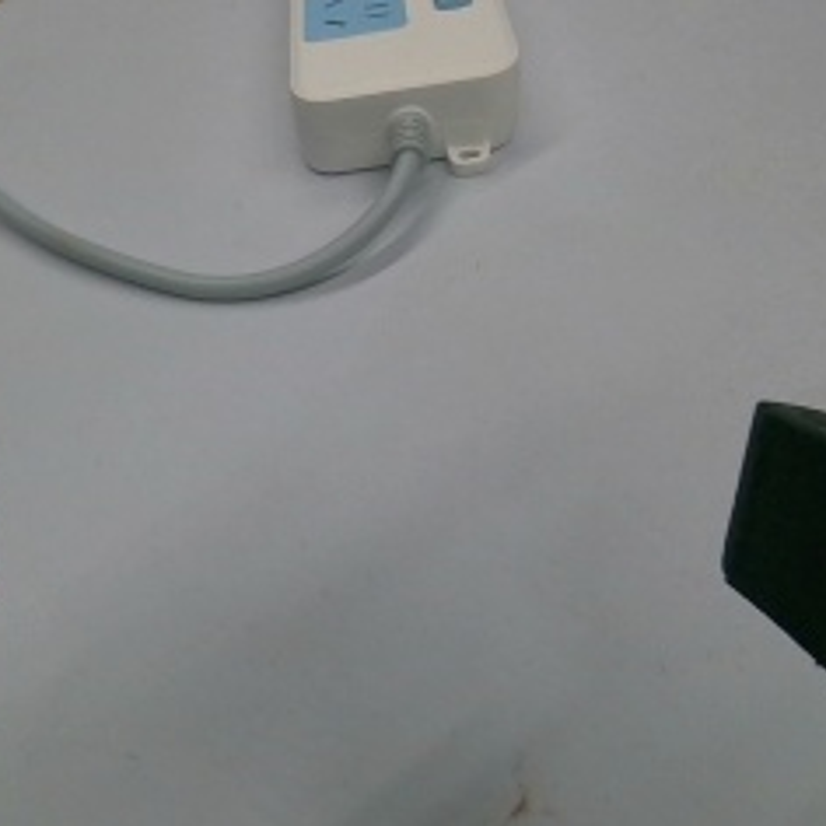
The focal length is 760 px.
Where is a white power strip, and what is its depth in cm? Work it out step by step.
Pixel: (386, 54)
Endpoints: (292, 87), (516, 87)
Span in the image = 516 - 292 = 224 px
Actual span ~ 6.8 cm
Depth = focal length * actual span / span in the image = 760 * 6.8 / 224 = 23.1 cm
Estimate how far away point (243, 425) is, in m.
0.20
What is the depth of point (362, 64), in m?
0.24
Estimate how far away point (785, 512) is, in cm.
8.4
